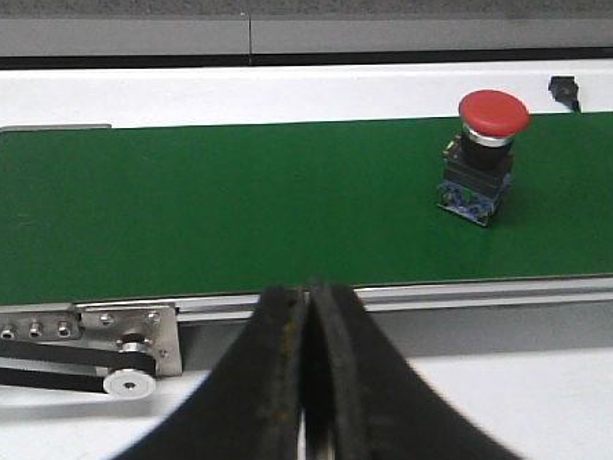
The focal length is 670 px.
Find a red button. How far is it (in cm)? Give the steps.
Location: (491, 112)
Opposite edges: (459, 113), (528, 113)
Size in pixels = 528 - 459 = 69 px
Physical size ~ 3.8 cm
Depth = focal length * physical size / size in pixels = 670 * 3.8 / 69 = 36.9 cm
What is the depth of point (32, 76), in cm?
63.2
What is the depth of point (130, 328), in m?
0.372
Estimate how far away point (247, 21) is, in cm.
62.9
